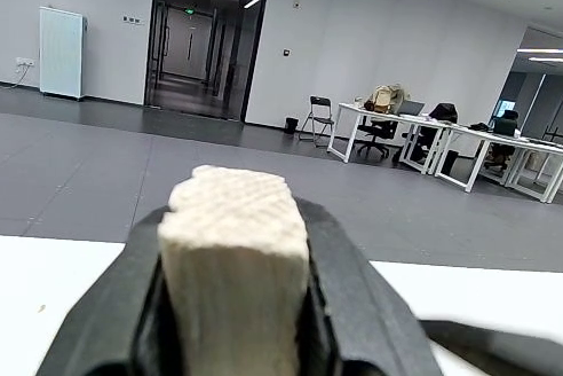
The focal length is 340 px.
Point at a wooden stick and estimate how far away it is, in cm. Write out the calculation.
Location: (234, 230)
Edges: (175, 314), (299, 314)
Size in pixels = 299 - 175 = 124 px
Real size ≈ 2.2 cm
Depth = focal length · real size / size in pixels = 340 · 2.2 / 124 = 6.0 cm
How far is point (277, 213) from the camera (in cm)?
6.8
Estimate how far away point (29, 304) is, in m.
0.309
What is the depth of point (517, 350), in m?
0.176
